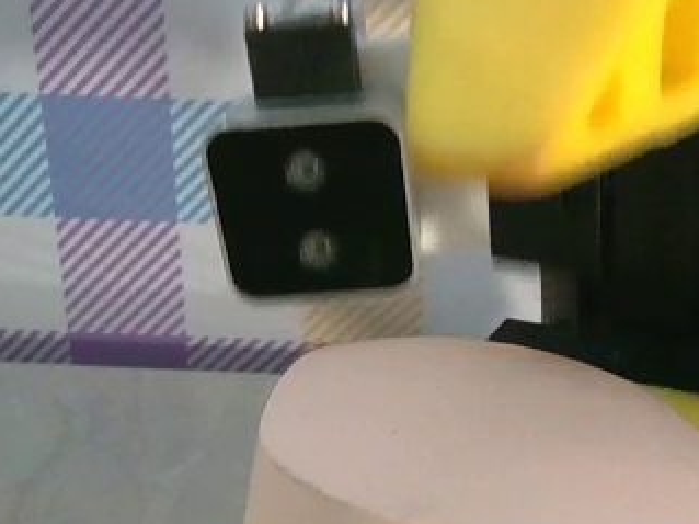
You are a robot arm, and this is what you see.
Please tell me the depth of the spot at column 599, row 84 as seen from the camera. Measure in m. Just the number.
0.080
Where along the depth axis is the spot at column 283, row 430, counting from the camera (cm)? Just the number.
7.0
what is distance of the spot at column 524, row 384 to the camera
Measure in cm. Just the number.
8.4
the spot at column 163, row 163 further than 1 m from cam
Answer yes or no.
No.
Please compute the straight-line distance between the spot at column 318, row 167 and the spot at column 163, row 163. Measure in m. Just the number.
0.460
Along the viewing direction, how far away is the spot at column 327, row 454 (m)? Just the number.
0.065
